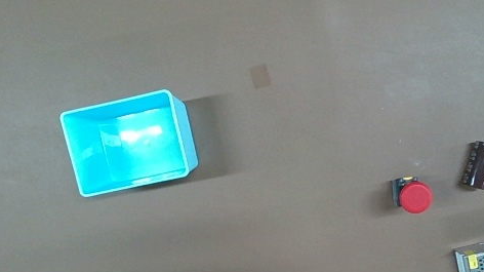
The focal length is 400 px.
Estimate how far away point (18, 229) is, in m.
0.576
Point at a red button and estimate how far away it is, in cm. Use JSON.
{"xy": [414, 196], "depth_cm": 47.2}
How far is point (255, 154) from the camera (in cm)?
55.2
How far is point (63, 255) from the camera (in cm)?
57.8
